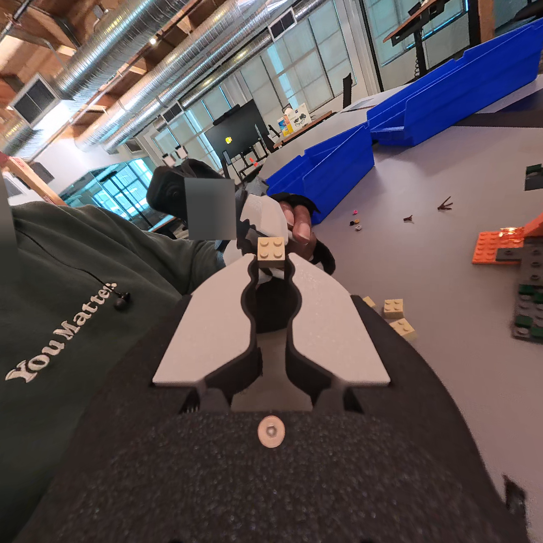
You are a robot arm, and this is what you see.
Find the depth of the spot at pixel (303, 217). 7.8 in.
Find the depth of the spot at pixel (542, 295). 6.6 in.
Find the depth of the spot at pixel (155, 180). 8.7 in.
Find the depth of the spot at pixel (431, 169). 16.5 in.
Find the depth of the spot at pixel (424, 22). 94.2 in.
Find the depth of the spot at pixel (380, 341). 2.9 in.
